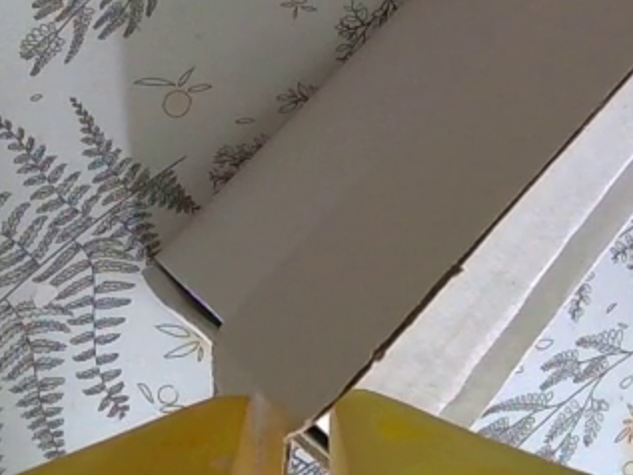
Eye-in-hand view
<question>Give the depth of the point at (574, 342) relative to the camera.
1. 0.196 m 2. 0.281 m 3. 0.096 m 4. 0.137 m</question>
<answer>2</answer>
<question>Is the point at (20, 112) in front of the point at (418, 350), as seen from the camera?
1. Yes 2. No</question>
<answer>2</answer>
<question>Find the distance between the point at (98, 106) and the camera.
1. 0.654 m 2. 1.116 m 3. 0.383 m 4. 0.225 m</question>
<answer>4</answer>
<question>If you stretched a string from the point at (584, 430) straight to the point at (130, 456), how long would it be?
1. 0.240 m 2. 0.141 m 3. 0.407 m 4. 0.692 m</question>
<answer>1</answer>
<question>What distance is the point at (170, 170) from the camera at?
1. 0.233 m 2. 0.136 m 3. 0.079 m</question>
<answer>1</answer>
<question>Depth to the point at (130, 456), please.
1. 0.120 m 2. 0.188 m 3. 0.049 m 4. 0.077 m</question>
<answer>4</answer>
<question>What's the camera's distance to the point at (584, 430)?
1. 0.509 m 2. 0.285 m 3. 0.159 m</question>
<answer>2</answer>
